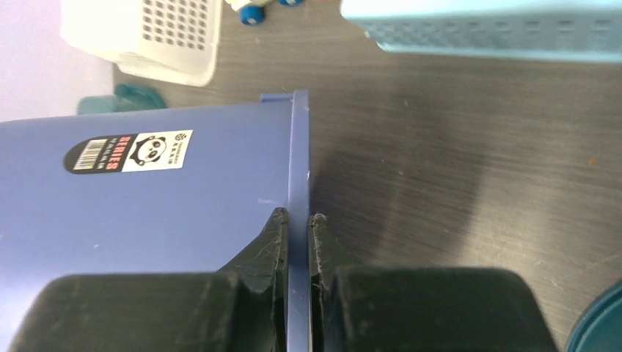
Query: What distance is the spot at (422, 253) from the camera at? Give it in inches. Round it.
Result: 12 inches
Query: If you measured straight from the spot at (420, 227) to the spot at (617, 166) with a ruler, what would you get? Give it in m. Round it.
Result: 0.14 metres
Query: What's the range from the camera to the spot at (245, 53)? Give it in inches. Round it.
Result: 16 inches
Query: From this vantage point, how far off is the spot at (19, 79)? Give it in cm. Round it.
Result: 64 centimetres
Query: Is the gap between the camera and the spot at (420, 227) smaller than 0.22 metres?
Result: no
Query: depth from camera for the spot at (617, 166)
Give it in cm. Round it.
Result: 20 centimetres
